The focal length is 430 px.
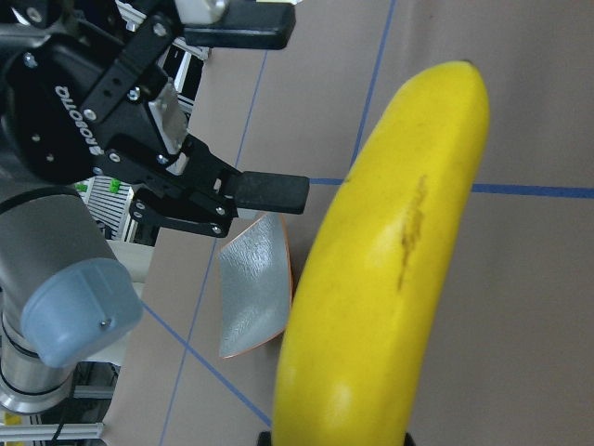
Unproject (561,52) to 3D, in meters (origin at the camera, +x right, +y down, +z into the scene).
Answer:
(0.278, -0.178, 0.450)

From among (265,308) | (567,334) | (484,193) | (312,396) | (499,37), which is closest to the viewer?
(312,396)

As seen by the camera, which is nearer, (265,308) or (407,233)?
(407,233)

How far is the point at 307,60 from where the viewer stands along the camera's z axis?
0.857 metres

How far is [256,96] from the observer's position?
1.004m

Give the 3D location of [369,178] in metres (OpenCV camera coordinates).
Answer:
(0.023, -0.014, 0.136)

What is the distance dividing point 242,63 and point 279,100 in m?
0.275

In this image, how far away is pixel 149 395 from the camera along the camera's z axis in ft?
3.548

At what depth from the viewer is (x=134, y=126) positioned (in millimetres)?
212

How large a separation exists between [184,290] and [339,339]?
1.006 m

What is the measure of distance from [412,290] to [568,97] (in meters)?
0.423

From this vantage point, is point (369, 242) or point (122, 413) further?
point (122, 413)

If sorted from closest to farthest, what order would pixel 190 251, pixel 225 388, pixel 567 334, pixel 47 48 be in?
pixel 47 48 < pixel 567 334 < pixel 225 388 < pixel 190 251

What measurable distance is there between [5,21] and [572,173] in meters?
0.458

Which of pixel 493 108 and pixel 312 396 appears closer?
pixel 312 396

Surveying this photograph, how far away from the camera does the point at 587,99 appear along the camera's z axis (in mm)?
419

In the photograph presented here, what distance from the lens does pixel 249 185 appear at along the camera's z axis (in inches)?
10.94

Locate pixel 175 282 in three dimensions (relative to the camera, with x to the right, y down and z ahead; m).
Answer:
(-0.318, 0.161, 1.123)

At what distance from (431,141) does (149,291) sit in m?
1.241

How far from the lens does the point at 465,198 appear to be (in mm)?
140

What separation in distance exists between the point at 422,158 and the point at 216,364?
0.812m

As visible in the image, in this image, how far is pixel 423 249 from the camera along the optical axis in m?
0.124

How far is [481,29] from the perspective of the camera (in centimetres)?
53.9
